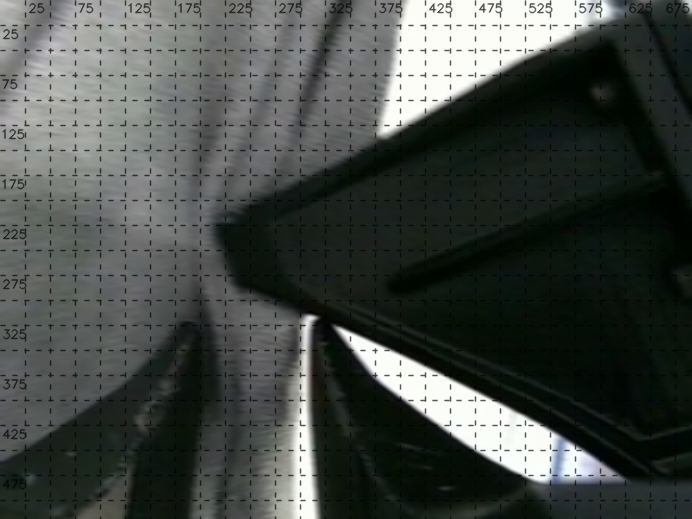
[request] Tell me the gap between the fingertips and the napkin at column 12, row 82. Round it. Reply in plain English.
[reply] The separation between the fingertips and the napkin at column 12, row 82 measures 6 centimetres.
